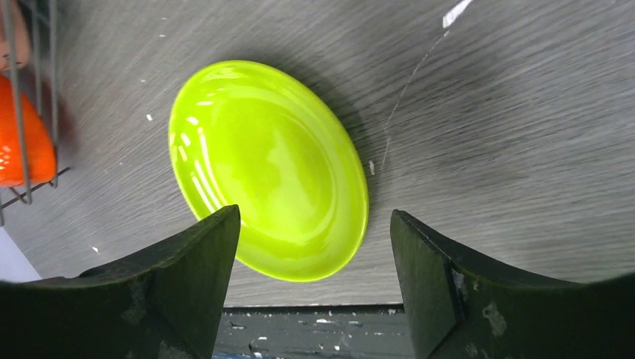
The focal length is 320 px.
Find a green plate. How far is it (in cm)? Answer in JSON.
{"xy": [263, 153], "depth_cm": 21.0}
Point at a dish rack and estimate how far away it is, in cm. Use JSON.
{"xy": [40, 20], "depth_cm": 26.4}
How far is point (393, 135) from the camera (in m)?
0.169
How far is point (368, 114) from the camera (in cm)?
17.1
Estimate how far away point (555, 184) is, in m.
0.144
